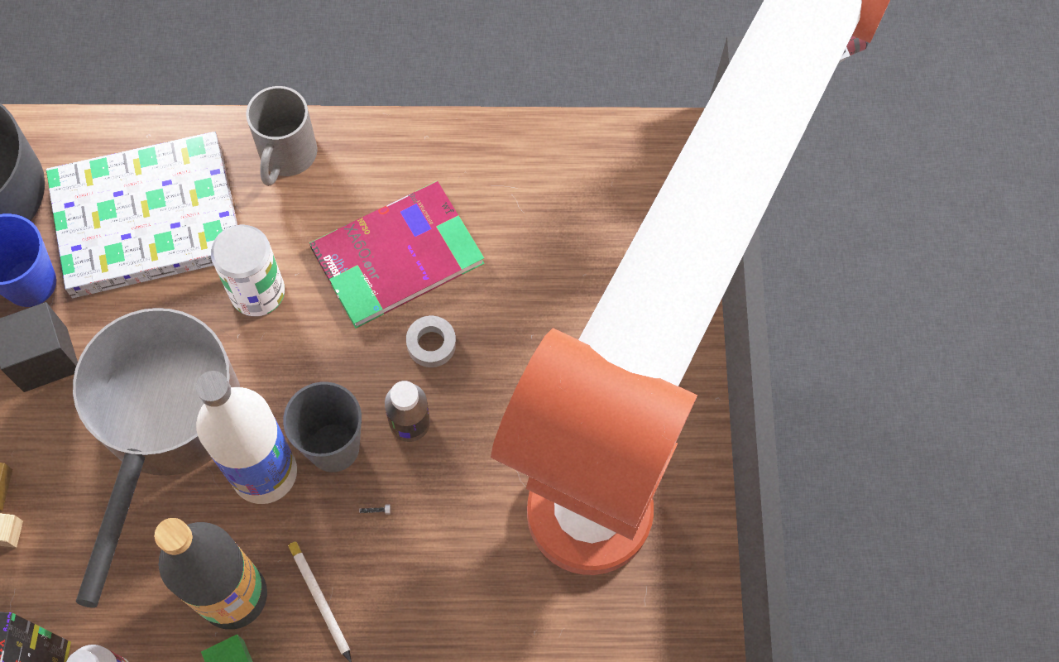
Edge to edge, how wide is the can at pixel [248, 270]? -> I'd estimate 6cm.
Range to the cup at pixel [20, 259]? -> About 161cm from the camera.
